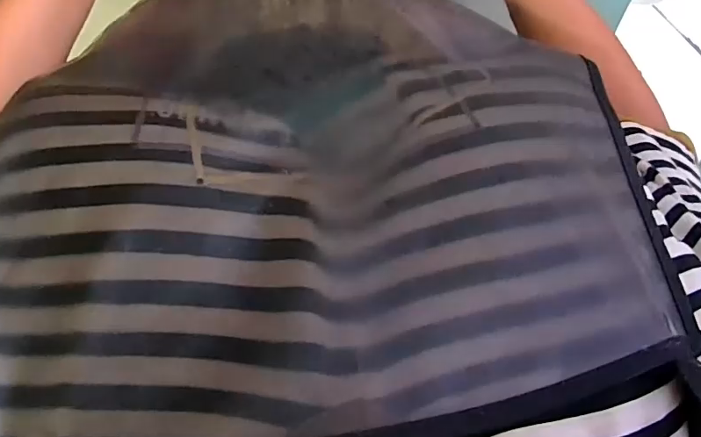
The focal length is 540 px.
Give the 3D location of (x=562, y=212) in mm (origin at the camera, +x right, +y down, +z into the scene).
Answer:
(75, 1, 183)

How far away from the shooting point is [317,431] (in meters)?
0.133

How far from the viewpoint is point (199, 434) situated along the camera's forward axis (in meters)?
0.132

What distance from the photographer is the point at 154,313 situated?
15.1cm

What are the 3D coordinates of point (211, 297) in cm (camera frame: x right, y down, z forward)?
(-4.0, 2.4, 15.7)

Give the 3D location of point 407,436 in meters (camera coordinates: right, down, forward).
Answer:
(0.017, 0.058, 0.135)

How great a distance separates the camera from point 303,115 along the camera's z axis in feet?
0.661

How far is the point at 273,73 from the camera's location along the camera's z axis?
0.215m

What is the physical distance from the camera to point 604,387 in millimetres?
147

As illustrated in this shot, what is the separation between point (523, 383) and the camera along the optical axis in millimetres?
145

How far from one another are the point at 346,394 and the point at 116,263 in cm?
8.1

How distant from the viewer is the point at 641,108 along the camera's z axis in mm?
335

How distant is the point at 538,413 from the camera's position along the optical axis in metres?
0.143
